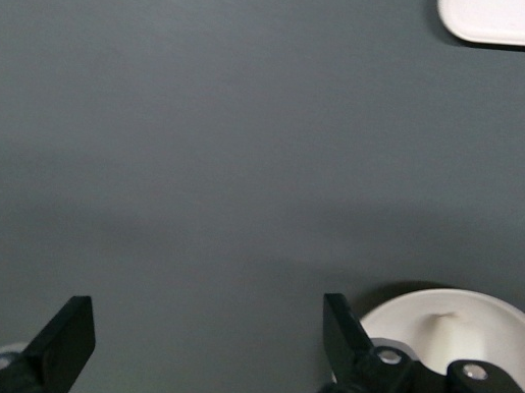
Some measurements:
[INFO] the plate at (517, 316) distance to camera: 35.8cm
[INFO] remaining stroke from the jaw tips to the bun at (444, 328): 21.1cm
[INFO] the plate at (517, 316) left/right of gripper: right
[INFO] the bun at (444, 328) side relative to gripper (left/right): right
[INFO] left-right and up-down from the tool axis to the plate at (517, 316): right 26.9cm; down 8.7cm
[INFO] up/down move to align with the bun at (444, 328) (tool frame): down 11.1cm
